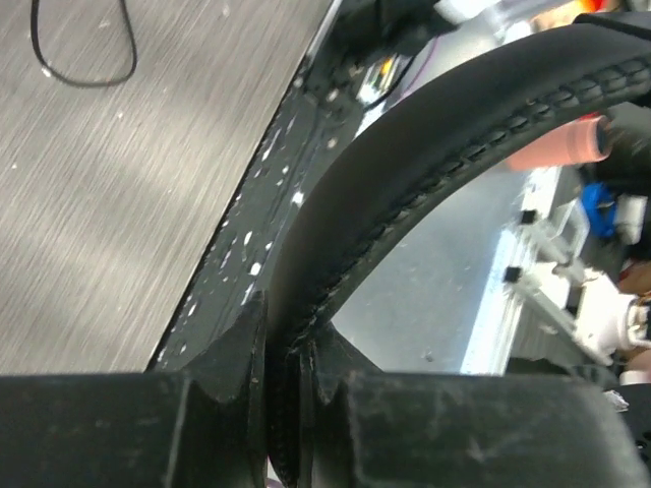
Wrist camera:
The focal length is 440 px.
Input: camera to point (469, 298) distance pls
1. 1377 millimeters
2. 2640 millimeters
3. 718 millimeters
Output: 3
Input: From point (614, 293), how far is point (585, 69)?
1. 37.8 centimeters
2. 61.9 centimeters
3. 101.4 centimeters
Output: 3
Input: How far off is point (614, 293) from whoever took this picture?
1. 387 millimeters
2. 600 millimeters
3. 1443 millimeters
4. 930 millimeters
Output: 4
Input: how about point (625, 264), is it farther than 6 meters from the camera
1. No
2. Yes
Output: 1
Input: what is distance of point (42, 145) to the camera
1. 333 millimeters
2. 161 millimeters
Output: 1
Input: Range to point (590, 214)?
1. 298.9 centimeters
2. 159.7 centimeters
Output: 1
